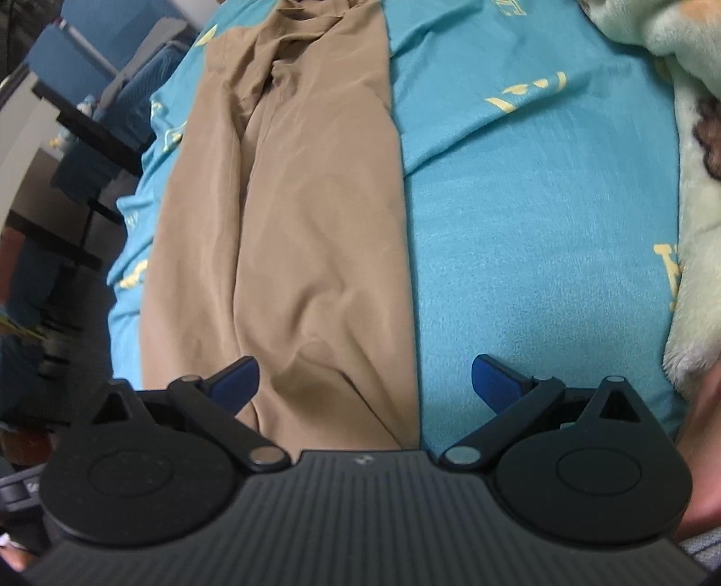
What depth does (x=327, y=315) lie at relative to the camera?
18.8 centimetres

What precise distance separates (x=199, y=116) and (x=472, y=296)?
357 mm

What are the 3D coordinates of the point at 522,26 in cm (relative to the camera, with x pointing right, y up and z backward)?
(16.5, 26.8, -25.0)

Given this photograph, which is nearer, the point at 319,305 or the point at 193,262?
the point at 319,305

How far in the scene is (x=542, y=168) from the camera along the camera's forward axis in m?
0.18

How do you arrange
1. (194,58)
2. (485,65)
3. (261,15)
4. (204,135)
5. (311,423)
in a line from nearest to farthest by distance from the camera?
1. (311,423)
2. (485,65)
3. (204,135)
4. (261,15)
5. (194,58)

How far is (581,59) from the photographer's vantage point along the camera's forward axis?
0.703 feet

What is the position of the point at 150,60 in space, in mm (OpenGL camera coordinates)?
(-676, 683, -711)

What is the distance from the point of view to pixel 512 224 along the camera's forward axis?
0.18 meters

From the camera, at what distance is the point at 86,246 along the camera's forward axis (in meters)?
1.36

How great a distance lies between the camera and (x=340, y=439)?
6.27 inches

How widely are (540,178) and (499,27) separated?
8.42 inches

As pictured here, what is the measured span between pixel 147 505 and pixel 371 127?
9.35 inches

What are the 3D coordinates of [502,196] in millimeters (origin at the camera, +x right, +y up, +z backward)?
(83, 50, -188)

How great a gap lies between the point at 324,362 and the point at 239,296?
8.3 centimetres

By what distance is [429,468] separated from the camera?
0.177 ft

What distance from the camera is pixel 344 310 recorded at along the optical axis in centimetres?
18.6

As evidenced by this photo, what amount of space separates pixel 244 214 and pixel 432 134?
0.15 metres

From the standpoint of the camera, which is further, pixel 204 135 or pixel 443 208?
pixel 204 135

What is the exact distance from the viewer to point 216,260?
242mm

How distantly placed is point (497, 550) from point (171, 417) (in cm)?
8.4

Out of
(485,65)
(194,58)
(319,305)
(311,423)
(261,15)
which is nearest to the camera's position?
(311,423)

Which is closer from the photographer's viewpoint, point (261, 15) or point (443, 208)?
point (443, 208)
